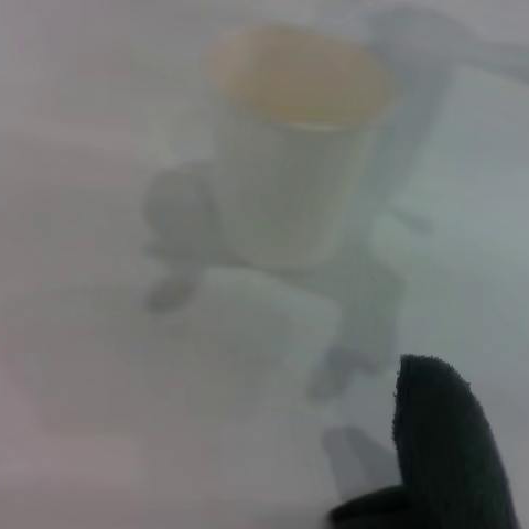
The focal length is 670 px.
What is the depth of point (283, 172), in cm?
23.4
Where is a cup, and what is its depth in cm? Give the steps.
Location: (301, 99)
Edge pixels: (300, 28), (300, 268)
Size in pixels = 268 − 28 = 240 px
Physical size ≈ 9.6 cm
Depth = focal length × physical size / size in pixels = 670 × 9.6 / 240 = 26.8 cm
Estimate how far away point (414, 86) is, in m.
0.427
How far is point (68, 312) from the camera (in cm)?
24.9
